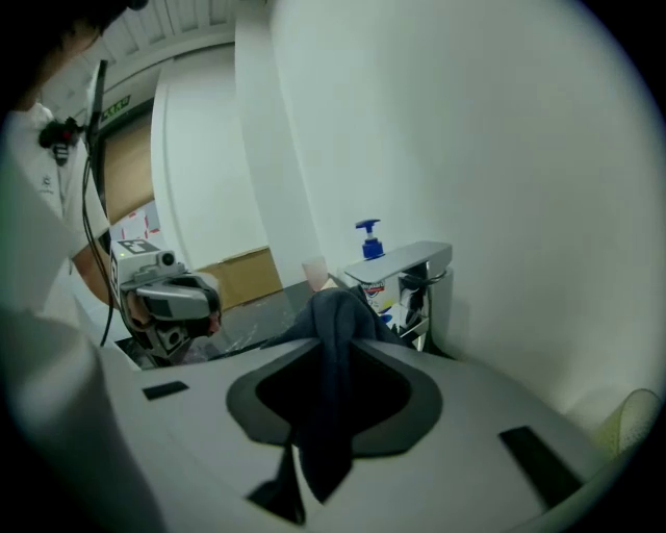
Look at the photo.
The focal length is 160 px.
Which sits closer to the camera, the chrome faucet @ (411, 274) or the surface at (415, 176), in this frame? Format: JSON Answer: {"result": "chrome faucet @ (411, 274)"}
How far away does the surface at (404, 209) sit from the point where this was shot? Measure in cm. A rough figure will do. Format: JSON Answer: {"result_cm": 22}
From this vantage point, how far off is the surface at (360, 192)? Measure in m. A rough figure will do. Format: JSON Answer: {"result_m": 0.30}
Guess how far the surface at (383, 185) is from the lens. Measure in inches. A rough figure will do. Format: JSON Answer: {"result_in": 10}
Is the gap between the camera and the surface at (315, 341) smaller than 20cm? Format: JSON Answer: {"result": true}
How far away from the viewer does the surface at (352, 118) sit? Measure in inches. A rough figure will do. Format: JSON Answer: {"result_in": 9}
